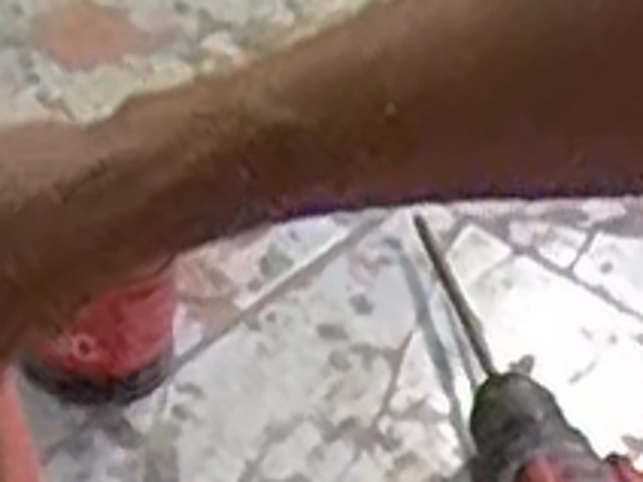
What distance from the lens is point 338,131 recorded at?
1.693ft

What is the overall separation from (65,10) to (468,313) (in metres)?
0.296

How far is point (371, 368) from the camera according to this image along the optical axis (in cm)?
80.7

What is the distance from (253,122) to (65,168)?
0.176 ft

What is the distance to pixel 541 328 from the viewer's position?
33.06 inches

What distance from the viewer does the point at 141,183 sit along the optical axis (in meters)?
0.503

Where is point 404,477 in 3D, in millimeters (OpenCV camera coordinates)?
(34, 97, 756)

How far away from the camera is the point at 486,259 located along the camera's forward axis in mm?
870

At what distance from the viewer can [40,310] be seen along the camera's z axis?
1.659 ft

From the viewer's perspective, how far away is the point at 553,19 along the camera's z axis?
0.519m

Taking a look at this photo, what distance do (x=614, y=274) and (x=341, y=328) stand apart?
0.140 metres

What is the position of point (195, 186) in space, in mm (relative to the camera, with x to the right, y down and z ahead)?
(-34, -15, 505)

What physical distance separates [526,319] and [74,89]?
262mm

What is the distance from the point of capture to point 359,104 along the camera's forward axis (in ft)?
1.694

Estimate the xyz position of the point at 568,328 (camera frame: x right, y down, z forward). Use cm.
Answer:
(11.1, 4.0, 84.3)

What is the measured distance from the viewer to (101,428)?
0.756 metres
